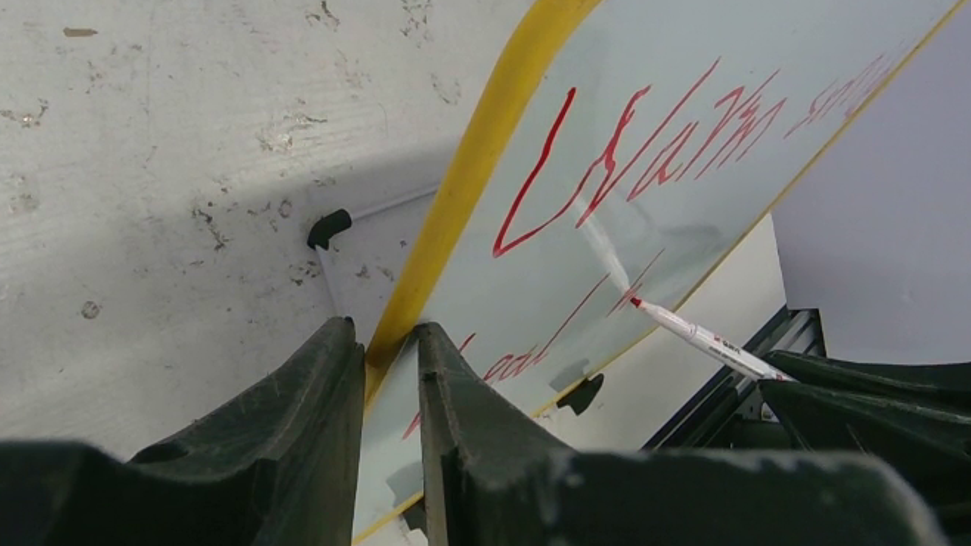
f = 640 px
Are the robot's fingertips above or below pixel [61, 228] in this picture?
The robot's fingertips appear below pixel [61, 228] in the picture.
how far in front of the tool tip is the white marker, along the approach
Along where the gripper points, the separation between its tips and the white marker is 3 inches.
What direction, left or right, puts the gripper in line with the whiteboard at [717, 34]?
From the hand's current position, the whiteboard is to the right.
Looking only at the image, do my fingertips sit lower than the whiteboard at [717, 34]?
Yes.
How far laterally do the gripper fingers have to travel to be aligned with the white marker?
The lateral offset of the white marker from the gripper fingertips is 6 inches right.
